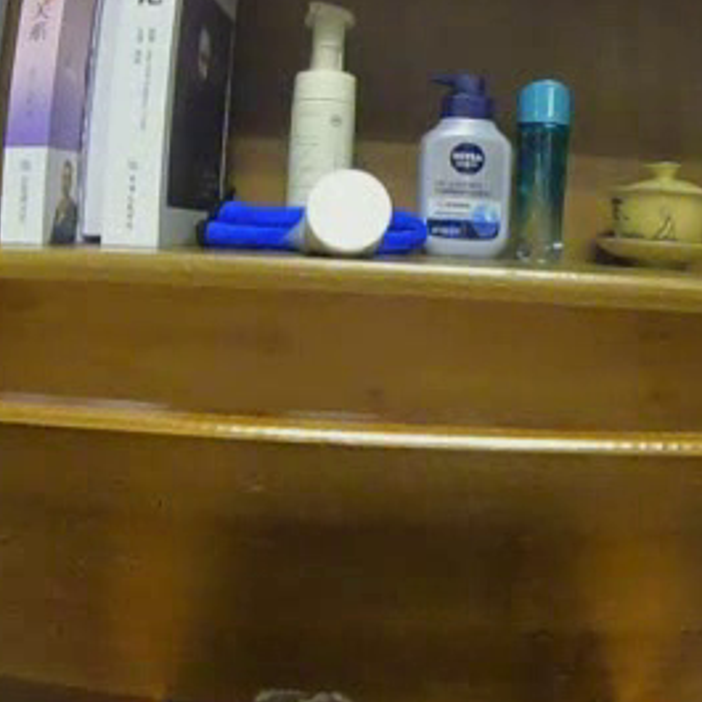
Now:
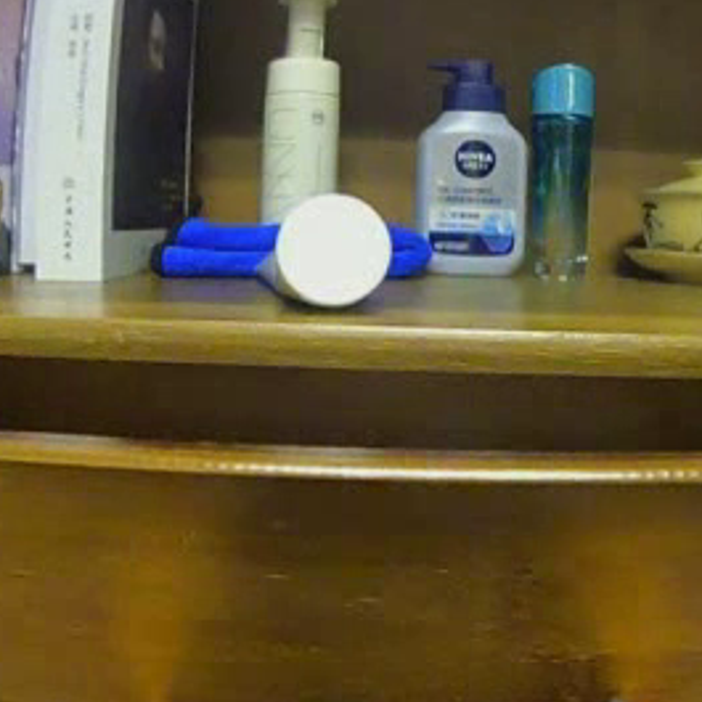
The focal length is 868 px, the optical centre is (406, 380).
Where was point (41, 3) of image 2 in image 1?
[109, 17]
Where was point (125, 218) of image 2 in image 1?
[176, 198]
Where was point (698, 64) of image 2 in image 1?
[666, 80]
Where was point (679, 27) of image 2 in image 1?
[651, 47]
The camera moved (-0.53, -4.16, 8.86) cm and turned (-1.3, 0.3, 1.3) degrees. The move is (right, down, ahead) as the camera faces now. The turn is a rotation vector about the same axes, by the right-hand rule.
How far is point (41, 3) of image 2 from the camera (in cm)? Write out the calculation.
Match in image 1: (109, 17)
Lens distortion: too large to triangulate
Depth ≈ 37.2 cm
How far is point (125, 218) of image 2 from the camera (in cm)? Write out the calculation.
Match in image 1: (176, 198)
Lens distortion: too large to triangulate
Depth ≈ 41.5 cm
